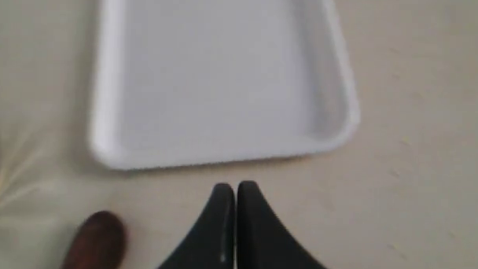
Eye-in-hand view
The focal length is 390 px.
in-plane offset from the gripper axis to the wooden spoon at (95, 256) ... Left 0.085 m and down 0.101 m.
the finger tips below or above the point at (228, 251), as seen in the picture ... Above.
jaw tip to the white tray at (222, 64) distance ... 0.195 m.
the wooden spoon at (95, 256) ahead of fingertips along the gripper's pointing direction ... 0.096 m.
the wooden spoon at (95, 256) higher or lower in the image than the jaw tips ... Lower.
